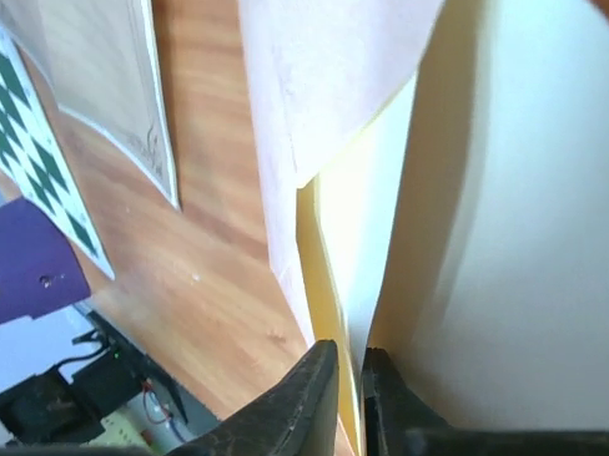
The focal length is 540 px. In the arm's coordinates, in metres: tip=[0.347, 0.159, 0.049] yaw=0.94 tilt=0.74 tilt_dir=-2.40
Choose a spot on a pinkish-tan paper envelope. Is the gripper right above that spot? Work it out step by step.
Pinkish-tan paper envelope: pixel (333, 80)
Where the gripper would land: (377, 330)
Offset right in the image ≈ -0.028 m
Offset up in the image ≈ 0.062 m
Image right, in the arm's axes = (cos(yaw), sin(yaw)) = (cos(0.94), sin(0.94)) = (0.590, 0.808)
Image up, in the arm's axes = (-sin(yaw), cos(yaw)) = (-0.808, 0.590)
Move = offset right × image right + offset up × image up = -0.028 × (0.590, 0.808) + 0.062 × (-0.808, 0.590) = (-0.067, 0.014) m
New position = tip + move = (0.347, 0.159) + (-0.067, 0.014) = (0.280, 0.173) m
Distance to move = √((-0.067)² + 0.014²) = 0.068 m
Lined up (within 0.02 m)? 0.068 ≥ 0.02, so no
